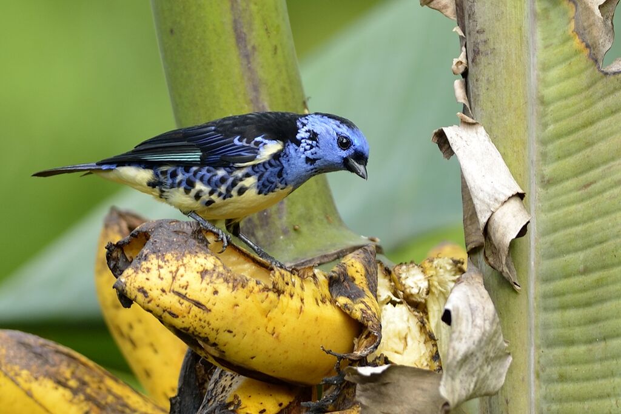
the bird at (236, 166) overall length: 14 cm
the bird at (236, 166) depth: 54 cm
